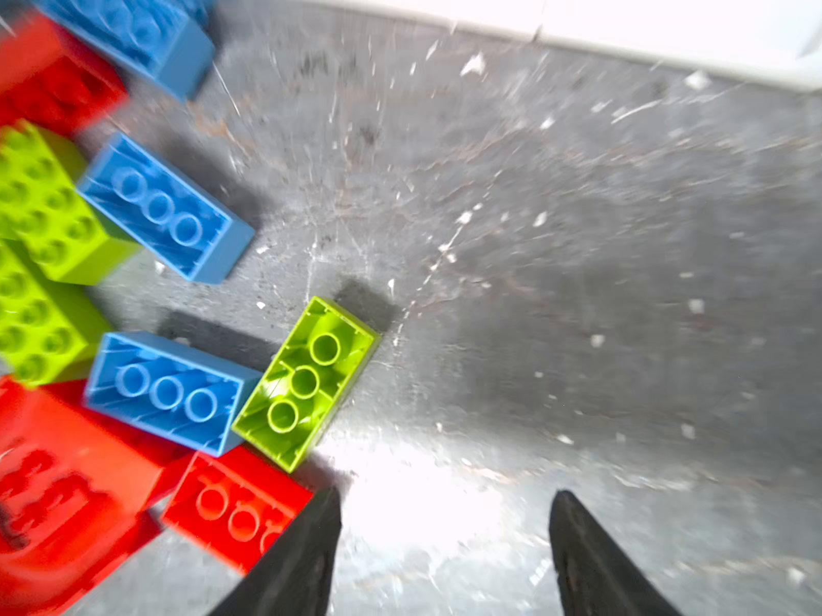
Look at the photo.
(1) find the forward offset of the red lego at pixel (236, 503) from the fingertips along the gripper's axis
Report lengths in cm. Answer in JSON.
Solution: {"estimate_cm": 3.6}
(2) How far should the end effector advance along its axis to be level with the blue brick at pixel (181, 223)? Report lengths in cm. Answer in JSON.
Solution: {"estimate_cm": 9.3}
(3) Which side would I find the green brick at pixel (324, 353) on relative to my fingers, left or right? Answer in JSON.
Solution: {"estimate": "left"}
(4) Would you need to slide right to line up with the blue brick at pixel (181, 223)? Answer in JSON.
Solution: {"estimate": false}
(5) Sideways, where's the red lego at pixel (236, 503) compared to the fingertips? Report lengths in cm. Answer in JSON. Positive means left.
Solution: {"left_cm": 8.9}
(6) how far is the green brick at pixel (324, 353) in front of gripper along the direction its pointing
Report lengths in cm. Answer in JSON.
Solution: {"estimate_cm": 6.7}
